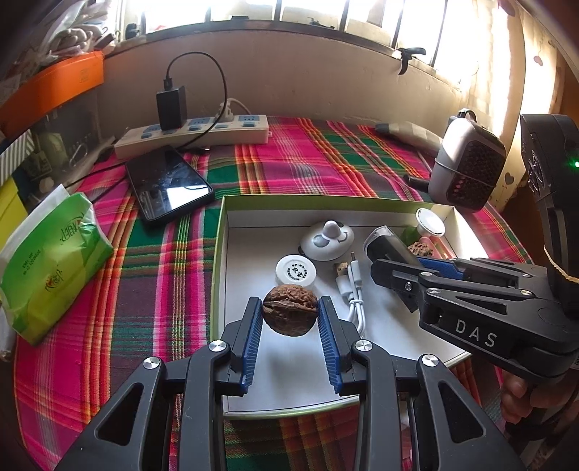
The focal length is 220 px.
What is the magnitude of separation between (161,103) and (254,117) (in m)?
0.154

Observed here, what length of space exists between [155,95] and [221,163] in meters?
0.286

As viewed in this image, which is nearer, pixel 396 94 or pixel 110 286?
pixel 110 286

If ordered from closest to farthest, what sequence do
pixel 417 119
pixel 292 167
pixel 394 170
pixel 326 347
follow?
pixel 326 347, pixel 292 167, pixel 394 170, pixel 417 119

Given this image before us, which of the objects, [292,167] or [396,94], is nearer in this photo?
[292,167]

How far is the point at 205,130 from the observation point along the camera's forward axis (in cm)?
27.5

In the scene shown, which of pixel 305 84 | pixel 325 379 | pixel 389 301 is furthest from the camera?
pixel 305 84

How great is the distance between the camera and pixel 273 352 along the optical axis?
4.93 inches

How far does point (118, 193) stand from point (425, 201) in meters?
0.400

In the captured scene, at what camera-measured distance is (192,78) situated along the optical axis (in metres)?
0.321

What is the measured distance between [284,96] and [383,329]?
1.522ft

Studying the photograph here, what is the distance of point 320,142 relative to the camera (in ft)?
1.111

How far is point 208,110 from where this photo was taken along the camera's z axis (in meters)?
0.383

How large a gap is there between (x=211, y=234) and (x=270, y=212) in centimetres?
5.3

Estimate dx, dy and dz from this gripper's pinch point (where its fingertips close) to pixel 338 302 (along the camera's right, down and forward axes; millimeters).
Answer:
(35, 5, 22)

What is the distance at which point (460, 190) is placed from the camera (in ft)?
0.745

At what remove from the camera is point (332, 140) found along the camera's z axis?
1.152 ft

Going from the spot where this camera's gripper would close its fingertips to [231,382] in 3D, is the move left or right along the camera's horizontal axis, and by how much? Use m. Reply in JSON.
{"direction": "left", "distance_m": 0.020}

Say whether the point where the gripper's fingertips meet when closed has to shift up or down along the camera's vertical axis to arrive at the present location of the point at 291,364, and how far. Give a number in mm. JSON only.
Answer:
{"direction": "down", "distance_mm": 37}

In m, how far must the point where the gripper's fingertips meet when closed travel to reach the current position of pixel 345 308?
0.045

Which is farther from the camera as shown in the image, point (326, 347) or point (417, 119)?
point (417, 119)

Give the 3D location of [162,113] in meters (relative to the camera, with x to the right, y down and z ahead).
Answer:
(-0.190, -0.199, 0.251)

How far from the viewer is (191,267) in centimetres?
15.8

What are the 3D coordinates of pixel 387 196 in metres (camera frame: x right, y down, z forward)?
(0.123, -0.062, 0.256)

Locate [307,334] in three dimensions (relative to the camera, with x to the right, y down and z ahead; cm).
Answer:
(1.2, 5.7, 13.5)

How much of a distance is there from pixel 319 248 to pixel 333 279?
0.085 ft

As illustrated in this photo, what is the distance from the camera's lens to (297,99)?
40.7 centimetres
